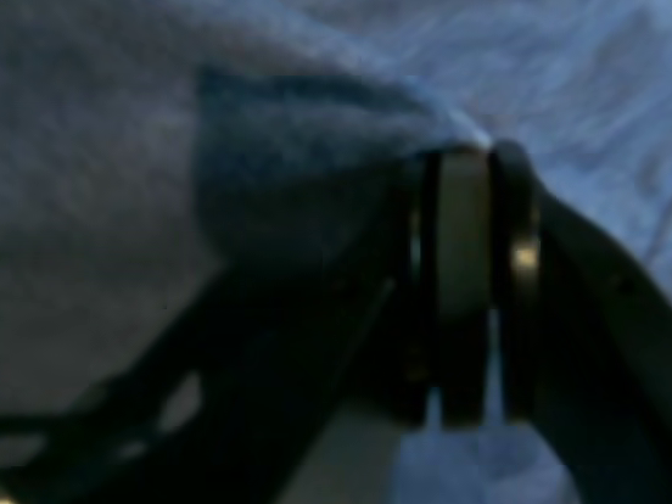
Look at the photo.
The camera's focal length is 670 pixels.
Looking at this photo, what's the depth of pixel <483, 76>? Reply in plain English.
I'd estimate 16.9 cm.
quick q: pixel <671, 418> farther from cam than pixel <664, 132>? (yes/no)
no
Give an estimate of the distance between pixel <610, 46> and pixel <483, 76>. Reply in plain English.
Approximately 4.2 cm.
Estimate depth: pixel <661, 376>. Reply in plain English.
Roughly 6.2 cm from the viewpoint.
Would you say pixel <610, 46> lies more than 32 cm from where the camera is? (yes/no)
no
